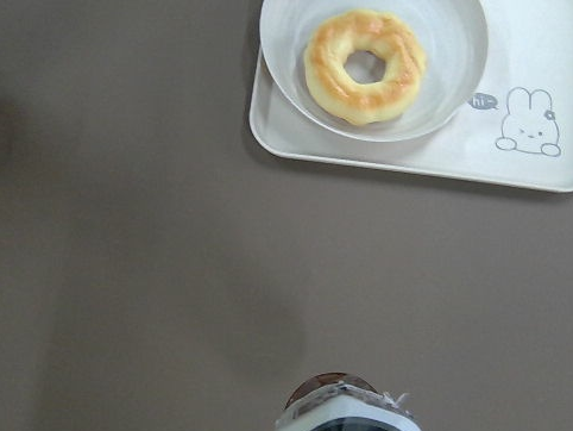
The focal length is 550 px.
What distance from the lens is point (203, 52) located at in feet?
1.616

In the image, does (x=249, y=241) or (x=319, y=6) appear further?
(x=319, y=6)

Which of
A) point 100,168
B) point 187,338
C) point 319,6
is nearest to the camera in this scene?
point 187,338

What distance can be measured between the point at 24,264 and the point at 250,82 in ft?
0.776

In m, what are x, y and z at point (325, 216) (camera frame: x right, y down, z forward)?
(0.033, 0.001, 0.463)

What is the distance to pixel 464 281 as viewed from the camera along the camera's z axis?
454mm

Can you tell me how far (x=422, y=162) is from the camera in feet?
1.556

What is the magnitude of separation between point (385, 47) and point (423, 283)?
203 millimetres

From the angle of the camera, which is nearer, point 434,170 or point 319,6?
point 434,170

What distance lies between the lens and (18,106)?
477 mm

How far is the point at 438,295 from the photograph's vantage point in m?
0.451

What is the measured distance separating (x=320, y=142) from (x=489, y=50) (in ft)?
0.601

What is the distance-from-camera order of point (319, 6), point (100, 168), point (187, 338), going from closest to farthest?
point (187, 338) < point (100, 168) < point (319, 6)

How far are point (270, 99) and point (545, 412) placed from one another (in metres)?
0.345

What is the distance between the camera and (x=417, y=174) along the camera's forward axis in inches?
18.61

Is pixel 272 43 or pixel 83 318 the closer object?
pixel 83 318

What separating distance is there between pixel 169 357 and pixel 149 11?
299 mm

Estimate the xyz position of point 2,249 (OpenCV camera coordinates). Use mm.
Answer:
(-223, 27, 449)

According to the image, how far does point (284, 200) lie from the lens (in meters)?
0.465

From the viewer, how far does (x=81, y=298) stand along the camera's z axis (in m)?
0.442

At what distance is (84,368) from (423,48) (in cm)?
39.2

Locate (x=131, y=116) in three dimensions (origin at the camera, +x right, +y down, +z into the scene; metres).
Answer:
(-0.130, -0.083, 0.478)

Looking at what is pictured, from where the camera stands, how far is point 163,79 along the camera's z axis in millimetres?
486
